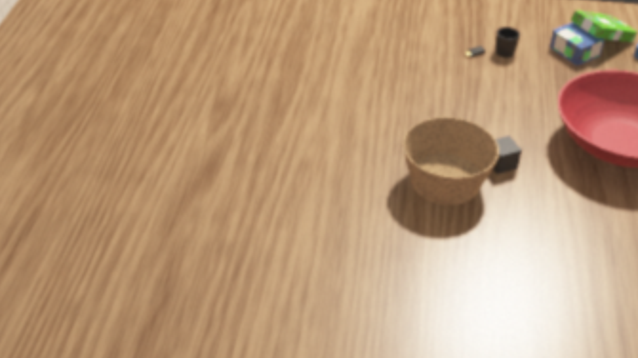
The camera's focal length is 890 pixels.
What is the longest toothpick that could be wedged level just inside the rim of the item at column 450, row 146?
~0.105 m.

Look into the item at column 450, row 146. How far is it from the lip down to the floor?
~0.045 m.

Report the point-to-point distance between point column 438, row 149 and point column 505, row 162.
~0.080 m.

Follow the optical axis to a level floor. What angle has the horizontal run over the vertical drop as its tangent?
~48°.

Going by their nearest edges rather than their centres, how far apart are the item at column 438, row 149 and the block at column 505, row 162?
~0.014 m.

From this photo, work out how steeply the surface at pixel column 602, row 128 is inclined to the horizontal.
~3°.

